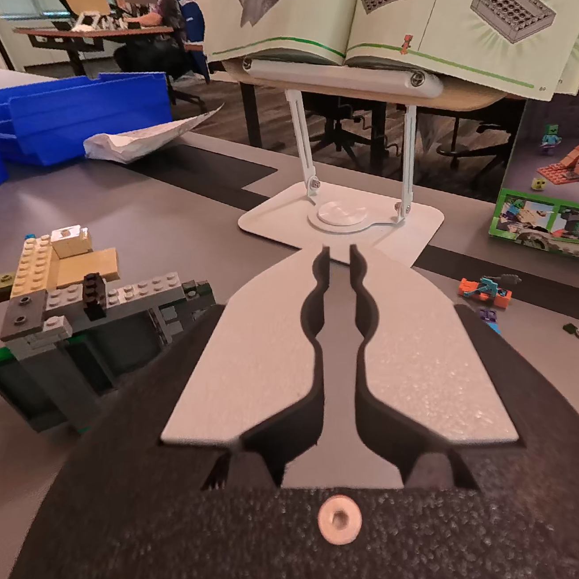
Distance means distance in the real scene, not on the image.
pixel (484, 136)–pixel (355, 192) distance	295.9 cm
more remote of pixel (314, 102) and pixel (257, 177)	pixel (314, 102)
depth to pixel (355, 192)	49.5 cm
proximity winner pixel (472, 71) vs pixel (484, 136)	pixel (472, 71)
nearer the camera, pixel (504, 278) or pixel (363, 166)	pixel (504, 278)
